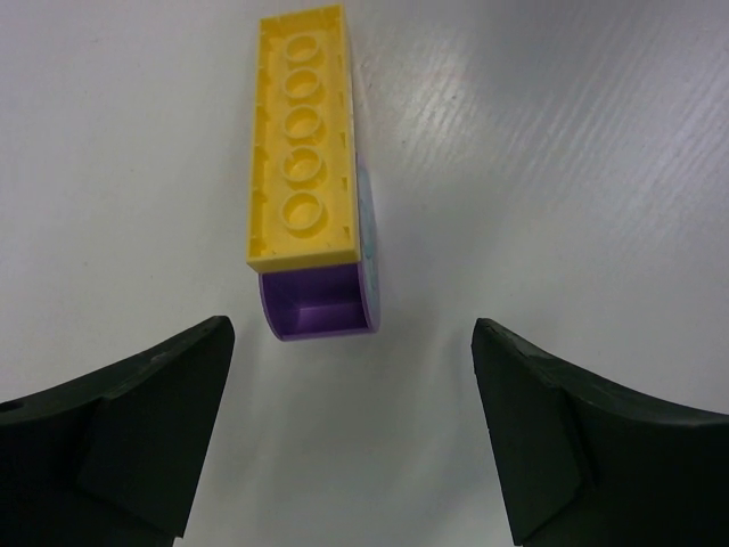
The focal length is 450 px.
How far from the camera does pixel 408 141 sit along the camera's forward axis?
0.169m

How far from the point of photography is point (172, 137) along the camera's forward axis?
179mm

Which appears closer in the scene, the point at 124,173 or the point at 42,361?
the point at 124,173

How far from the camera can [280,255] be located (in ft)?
0.411

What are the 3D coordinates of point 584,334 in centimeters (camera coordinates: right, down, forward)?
(8.6, 2.2, 17.5)

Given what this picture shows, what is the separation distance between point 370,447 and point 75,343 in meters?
0.142

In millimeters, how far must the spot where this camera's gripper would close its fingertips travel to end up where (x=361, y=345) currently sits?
38

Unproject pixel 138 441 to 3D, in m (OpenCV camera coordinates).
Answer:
(-0.047, 0.034, 0.091)

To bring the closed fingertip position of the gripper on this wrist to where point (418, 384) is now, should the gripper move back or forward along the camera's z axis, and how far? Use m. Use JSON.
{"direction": "forward", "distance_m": 0.037}

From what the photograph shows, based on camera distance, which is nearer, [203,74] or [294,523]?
[203,74]

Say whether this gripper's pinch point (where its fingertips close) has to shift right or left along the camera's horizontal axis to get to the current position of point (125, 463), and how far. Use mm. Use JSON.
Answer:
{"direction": "left", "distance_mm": 42}

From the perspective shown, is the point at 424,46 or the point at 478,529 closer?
the point at 424,46

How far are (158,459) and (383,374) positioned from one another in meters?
0.102

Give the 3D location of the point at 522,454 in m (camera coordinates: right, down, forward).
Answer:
(0.036, 0.040, 0.103)

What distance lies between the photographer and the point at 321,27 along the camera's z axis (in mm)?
154

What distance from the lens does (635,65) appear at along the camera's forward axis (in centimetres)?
15.5

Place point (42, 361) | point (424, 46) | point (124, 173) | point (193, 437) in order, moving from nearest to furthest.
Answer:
point (193, 437)
point (424, 46)
point (124, 173)
point (42, 361)

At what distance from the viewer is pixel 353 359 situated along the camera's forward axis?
18.8 centimetres

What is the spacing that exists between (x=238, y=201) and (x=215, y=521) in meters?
0.152

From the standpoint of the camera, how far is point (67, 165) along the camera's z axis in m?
0.186

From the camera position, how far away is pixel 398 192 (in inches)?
6.79

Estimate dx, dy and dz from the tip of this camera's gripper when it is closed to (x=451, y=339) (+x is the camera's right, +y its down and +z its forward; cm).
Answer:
(4.0, 0.8, 3.2)

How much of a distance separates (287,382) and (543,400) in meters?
0.127

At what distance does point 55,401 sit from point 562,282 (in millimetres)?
162

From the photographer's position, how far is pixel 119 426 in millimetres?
84

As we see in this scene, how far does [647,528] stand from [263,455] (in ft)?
0.557

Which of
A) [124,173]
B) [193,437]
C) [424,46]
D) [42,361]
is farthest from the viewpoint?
[42,361]
